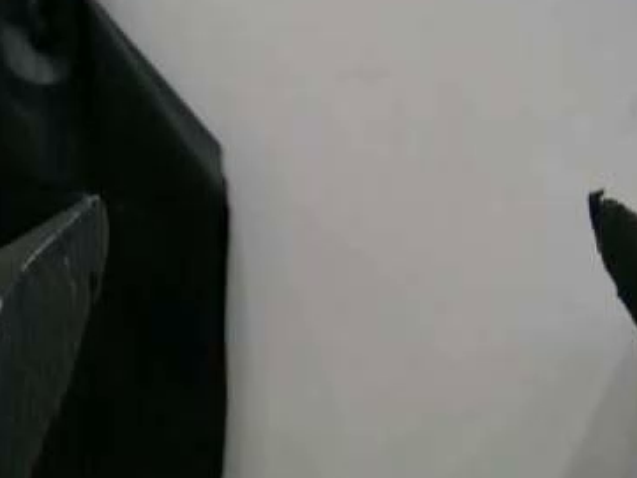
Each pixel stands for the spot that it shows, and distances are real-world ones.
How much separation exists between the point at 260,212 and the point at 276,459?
0.16 m

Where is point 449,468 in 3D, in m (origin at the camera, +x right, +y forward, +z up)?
(0.107, 0.489, -0.143)

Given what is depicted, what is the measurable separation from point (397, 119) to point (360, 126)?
0.093 ft

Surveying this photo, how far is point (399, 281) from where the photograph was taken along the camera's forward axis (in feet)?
1.51

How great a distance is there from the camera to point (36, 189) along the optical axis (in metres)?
0.41

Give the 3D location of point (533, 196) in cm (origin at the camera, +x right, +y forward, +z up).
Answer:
(16.5, 45.0, 2.5)

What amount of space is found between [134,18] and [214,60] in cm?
6.5

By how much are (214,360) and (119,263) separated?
0.09 m

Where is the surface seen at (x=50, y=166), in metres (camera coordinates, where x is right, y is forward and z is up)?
(-0.199, 0.411, 0.040)

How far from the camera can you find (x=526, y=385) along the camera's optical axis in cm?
47.7

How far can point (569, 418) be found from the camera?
48.3 cm

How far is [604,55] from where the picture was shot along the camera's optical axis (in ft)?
1.42

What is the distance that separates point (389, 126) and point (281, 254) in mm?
112

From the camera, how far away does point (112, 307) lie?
0.43 meters

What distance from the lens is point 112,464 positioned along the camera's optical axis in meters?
0.45

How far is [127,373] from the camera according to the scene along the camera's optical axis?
43.3cm

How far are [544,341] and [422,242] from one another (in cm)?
11.7

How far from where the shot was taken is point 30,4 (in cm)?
39.5
